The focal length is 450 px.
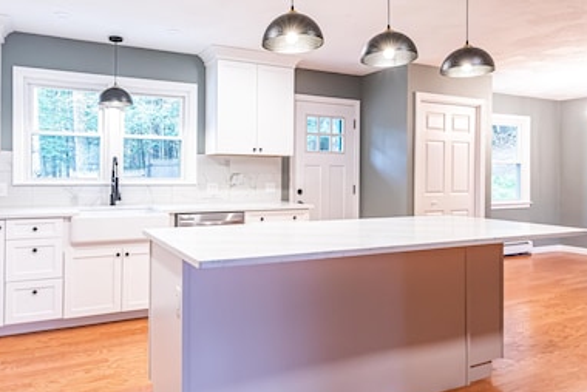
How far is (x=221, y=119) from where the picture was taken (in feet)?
13.9

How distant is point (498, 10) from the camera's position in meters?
3.43

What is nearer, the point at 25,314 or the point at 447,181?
the point at 25,314

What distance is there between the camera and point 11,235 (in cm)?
319

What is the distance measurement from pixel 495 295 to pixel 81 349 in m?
2.71

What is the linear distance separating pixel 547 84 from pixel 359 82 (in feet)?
8.53

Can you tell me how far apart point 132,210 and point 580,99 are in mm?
6912

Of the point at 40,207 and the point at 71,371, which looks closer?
the point at 71,371

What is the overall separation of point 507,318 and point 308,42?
10.1ft

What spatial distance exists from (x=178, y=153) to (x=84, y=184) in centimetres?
94

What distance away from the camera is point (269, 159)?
4.89 meters

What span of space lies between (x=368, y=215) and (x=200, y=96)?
246 centimetres

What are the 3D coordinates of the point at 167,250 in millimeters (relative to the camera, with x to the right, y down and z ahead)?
(-579, 245, 2039)

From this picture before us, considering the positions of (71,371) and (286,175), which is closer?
(71,371)

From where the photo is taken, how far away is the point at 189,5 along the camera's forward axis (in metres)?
3.16

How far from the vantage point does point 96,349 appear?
3.09m

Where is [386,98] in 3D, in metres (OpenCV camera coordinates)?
(1.05, -1.14, 5.24)

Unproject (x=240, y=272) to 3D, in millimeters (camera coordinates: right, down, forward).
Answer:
(-239, 327, 1978)

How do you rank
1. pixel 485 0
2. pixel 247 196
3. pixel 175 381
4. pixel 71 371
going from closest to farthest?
pixel 175 381 → pixel 71 371 → pixel 485 0 → pixel 247 196

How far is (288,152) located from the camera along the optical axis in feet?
15.1

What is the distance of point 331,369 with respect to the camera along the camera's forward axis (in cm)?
228

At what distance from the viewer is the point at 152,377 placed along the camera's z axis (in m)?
2.38

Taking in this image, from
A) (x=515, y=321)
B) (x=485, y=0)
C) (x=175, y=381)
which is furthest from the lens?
(x=515, y=321)
